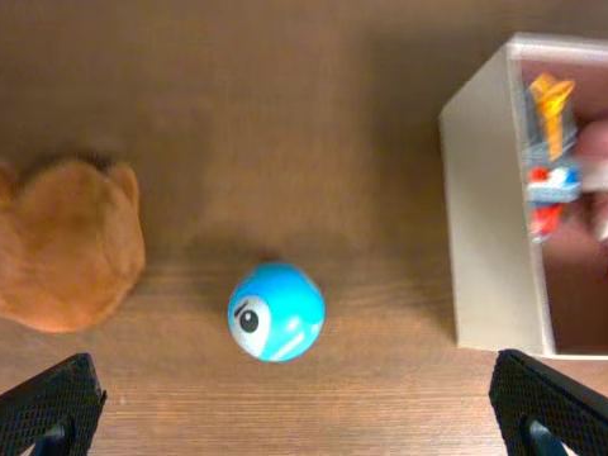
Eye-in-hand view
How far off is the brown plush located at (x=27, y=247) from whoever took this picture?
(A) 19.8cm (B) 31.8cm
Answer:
A
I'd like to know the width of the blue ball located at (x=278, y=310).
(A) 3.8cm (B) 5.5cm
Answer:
B
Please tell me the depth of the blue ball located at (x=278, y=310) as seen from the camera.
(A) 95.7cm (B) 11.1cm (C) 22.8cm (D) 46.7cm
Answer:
C
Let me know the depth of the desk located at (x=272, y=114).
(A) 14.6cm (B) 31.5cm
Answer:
B
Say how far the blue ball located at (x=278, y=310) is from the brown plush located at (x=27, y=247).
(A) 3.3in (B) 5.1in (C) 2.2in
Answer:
B
